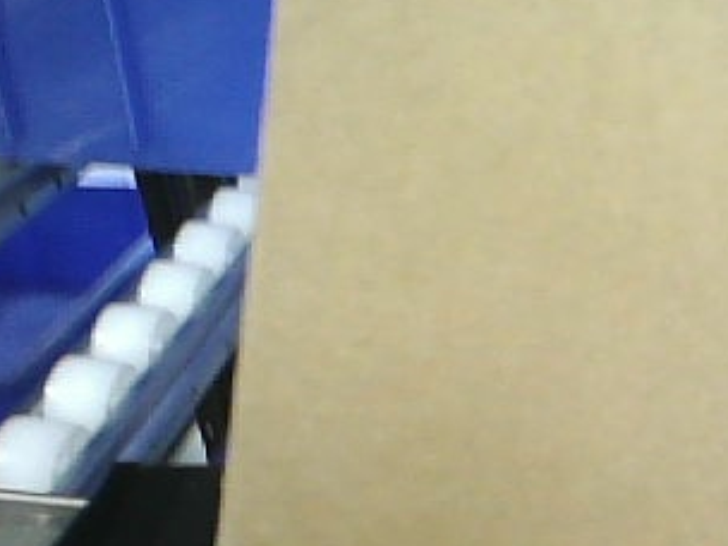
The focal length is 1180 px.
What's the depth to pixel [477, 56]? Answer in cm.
8.5
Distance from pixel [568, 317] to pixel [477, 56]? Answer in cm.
2.0
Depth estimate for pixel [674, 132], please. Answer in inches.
3.2
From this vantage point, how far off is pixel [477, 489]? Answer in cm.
8.3
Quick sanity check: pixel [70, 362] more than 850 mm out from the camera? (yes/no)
No.
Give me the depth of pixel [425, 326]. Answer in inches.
3.3
